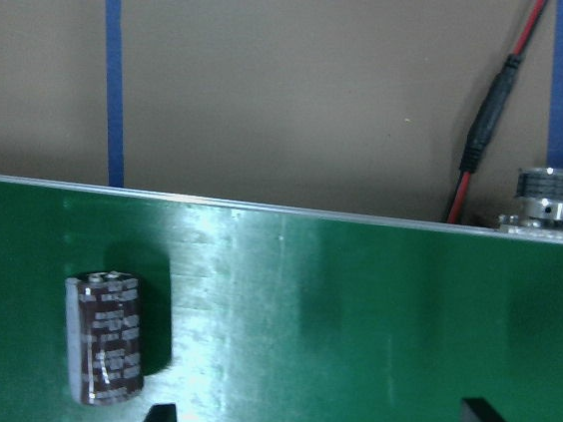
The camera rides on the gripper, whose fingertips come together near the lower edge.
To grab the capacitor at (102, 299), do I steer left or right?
Left.
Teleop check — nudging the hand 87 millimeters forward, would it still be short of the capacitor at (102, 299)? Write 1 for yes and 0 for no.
0
